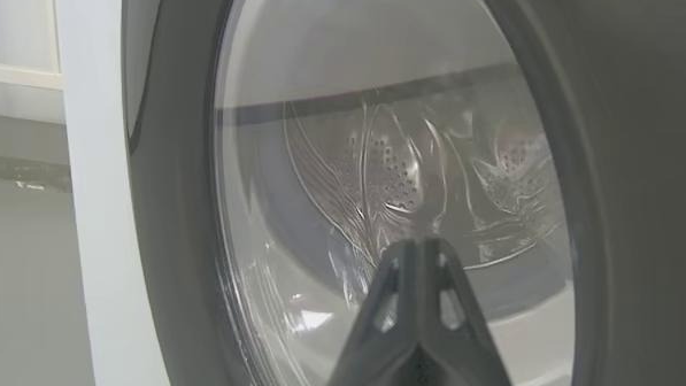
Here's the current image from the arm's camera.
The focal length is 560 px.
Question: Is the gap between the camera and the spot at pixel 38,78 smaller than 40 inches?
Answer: No.

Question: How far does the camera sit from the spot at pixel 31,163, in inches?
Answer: Roughly 57.2 inches.

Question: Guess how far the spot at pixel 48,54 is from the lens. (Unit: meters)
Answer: Roughly 1.439 meters.

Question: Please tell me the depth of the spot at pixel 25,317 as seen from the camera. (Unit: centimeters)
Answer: Roughly 98.7 centimeters.

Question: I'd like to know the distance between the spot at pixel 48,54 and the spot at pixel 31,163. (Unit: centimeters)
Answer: Roughly 26.0 centimeters.

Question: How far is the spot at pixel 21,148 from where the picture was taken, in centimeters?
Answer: Roughly 148.1 centimeters.

